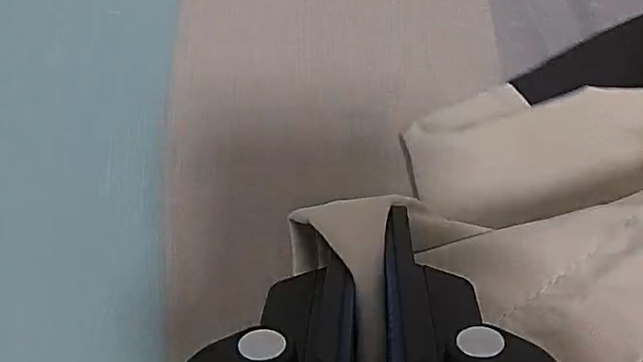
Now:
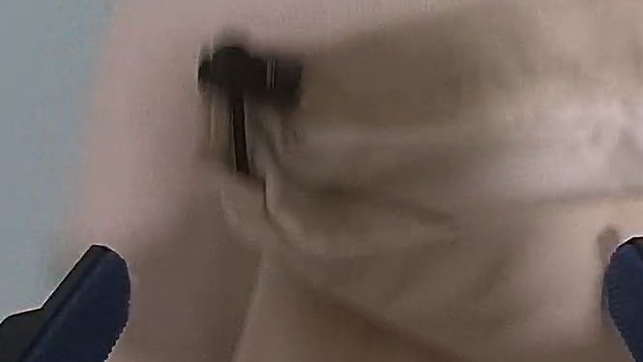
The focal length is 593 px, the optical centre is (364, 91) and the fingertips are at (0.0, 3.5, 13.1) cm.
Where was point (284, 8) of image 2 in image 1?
[307, 56]
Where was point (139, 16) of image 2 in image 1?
[184, 79]
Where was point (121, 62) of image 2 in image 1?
[174, 120]
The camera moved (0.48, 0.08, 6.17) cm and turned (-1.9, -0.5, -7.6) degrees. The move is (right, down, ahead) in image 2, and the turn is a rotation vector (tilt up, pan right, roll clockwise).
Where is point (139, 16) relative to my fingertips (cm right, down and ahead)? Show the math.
In image 1: (184, 79)
Lens distortion: too large to triangulate
Depth by eye ~ 21.3 cm
Right of the camera ~ -8.6 cm
Down from the camera ~ -2.8 cm
Offset = (right, down, depth) - fingertips = (-8.6, -2.8, 21.3) - (0.0, 3.5, 13.1) = (-8.6, -6.3, 8.2) cm
Between the fingers? no
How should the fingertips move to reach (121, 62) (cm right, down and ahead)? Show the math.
In image 1: (174, 120)
Lens distortion: too large to triangulate
Depth by eye ~ 20.6 cm
Right of the camera ~ -9.0 cm
Down from the camera ~ -1.1 cm
Offset = (right, down, depth) - fingertips = (-9.0, -1.1, 20.6) - (0.0, 3.5, 13.1) = (-9.0, -4.6, 7.5) cm
Between the fingers? no
